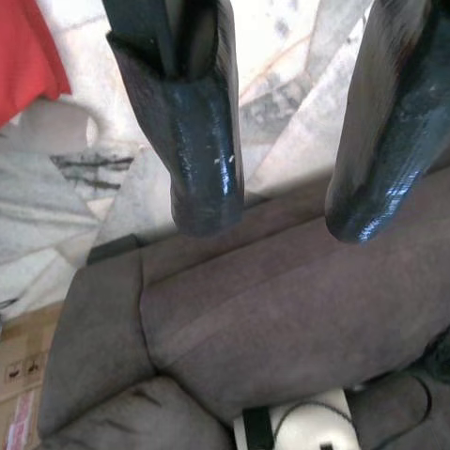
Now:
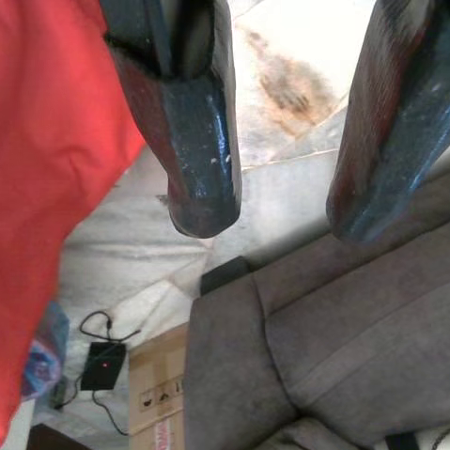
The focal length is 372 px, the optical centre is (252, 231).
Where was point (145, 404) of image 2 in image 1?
[11, 375]
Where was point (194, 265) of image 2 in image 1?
[85, 237]
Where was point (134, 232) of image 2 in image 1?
[23, 192]
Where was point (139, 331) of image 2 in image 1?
[16, 300]
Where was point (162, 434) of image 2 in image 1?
[24, 405]
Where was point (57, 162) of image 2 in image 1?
out of view
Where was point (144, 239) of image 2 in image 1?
[32, 201]
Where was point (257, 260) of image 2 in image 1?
[148, 239]
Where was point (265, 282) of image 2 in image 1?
[150, 257]
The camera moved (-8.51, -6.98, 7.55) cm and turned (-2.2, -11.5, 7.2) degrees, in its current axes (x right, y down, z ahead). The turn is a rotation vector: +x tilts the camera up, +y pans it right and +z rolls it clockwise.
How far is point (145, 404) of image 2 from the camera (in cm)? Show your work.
Match in image 1: (11, 375)
Lens distortion: small
Without the rotation = (11, 375) rotated by (2.2, 11.5, -7.2) degrees = (124, 368)
Disparity in y = 368 − 404 = -36 px
Pixels from centre = 368 − 231 = 137 px
Depth = (focal length × move down − pixels from centre × move ahead) / disparity = (372 × (-6.98) − 137 × 7.55) / (-36) = (-2596.56 − 1034.35) / (-36) = -3630.91 / (-36) = 100.9 cm
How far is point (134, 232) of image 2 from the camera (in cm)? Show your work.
Match in image 1: (23, 192)
Lens distortion: small
Without the rotation = (23, 192) rotated by (2.2, 11.5, -7.2) degrees = (112, 204)
Disparity in y = 204 − 232 = -28 px
Pixels from centre = 204 − 231 = -27 px
Depth = (focal length × move down − pixels from centre × move ahead) / disparity = (372 × (-6.98) − (-27) × 7.55) / (-28) = (-2596.56 − (-203.85)) / (-28) = -2392.71 / (-28) = 85.5 cm
